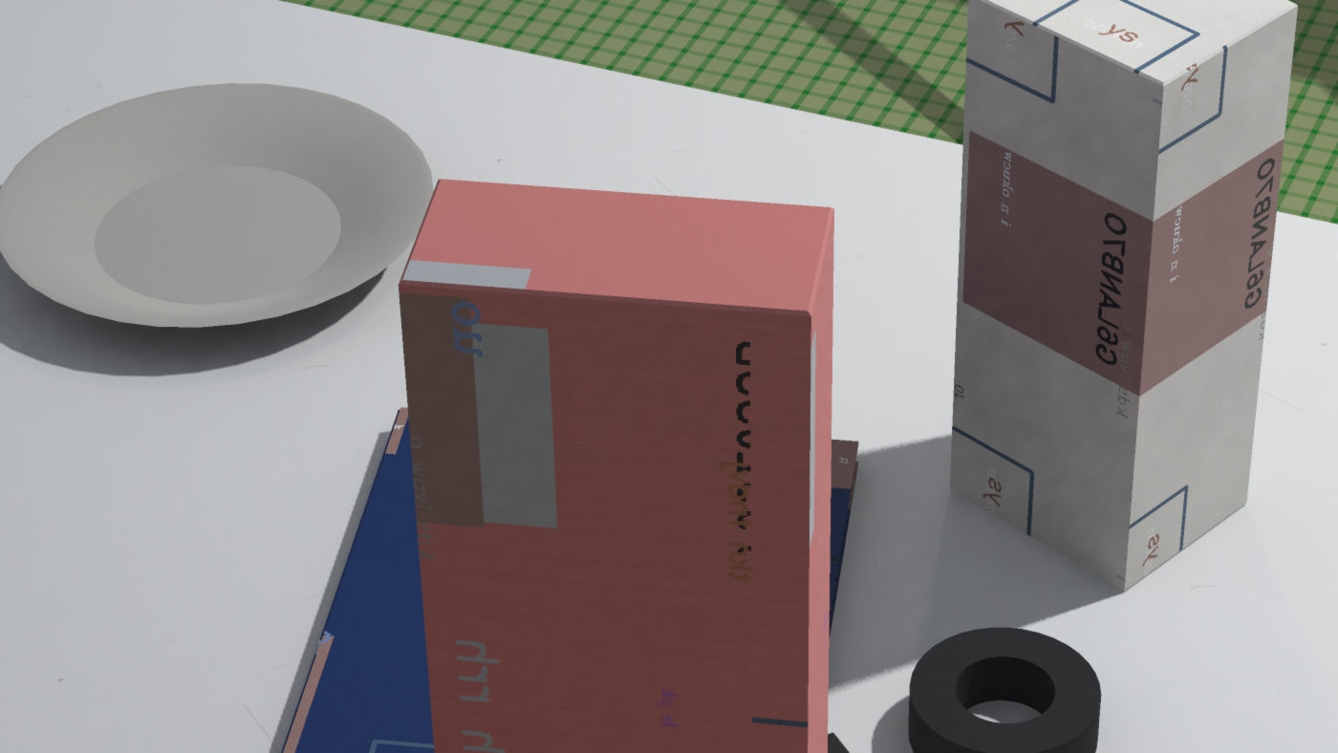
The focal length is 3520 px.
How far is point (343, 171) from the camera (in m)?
1.391
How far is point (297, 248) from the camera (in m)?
1.357
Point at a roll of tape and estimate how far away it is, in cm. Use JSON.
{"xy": [1007, 677], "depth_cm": 114.1}
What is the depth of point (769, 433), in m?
0.750
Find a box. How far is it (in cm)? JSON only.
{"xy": [1115, 267], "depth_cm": 112.2}
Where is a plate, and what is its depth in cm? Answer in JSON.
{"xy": [213, 204], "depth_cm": 138.3}
